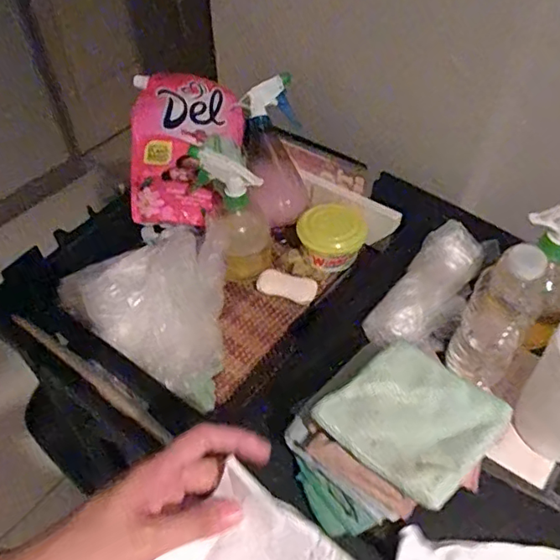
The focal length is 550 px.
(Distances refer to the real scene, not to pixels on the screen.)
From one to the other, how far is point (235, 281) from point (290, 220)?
0.120 m

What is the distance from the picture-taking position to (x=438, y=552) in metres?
0.469

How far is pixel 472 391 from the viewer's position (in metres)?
0.455

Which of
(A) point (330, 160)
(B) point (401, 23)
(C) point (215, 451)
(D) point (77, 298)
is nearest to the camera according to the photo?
(C) point (215, 451)

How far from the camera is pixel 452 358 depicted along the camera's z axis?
57.8cm

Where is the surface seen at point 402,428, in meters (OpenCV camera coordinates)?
(0.099, 0.120, 0.446)

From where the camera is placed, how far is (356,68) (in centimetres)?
80.7

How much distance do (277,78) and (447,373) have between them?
1.727 ft

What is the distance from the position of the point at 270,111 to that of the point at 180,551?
64.2 cm

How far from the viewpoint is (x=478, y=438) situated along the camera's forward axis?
0.429m

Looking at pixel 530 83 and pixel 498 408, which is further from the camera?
pixel 530 83

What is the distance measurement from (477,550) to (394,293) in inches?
10.40

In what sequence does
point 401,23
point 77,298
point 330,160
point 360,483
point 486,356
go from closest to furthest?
point 360,483, point 486,356, point 77,298, point 401,23, point 330,160

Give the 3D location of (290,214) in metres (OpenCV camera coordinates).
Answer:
(0.015, -0.096, 0.804)

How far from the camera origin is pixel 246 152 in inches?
33.23

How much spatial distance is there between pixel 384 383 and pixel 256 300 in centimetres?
32.3

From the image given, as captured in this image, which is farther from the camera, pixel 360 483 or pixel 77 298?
pixel 77 298

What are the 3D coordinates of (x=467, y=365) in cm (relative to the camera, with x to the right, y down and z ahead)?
(19.5, 8.9, 57.4)

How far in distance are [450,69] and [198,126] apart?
1.214 ft

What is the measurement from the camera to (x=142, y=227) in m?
0.817

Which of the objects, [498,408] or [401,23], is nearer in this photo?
[498,408]

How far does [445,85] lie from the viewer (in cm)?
77.3

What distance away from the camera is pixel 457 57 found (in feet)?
2.460
